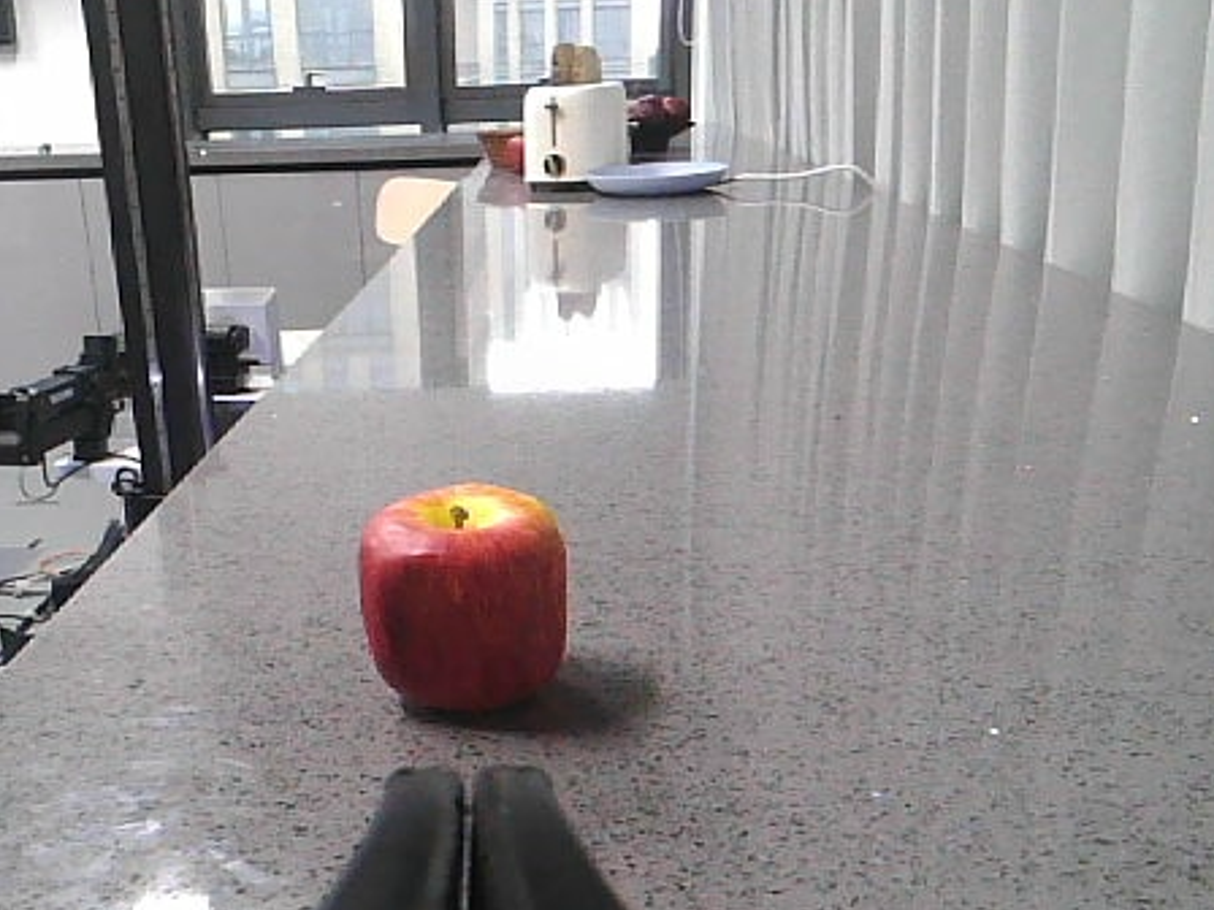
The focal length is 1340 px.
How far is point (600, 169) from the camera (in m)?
2.203
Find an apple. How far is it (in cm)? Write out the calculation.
Position in the image: (462, 597)
Edges: (463, 483), (463, 713)
Size in pixels = 713 - 483 = 230 px
Actual size: about 7.6 cm
Distance = focal length * actual size / size in pixels = 1340 * 7.6 / 230 = 44.3 cm
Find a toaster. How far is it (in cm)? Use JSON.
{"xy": [578, 128], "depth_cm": 216.5}
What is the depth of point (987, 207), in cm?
152.3
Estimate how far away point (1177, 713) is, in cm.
42.1
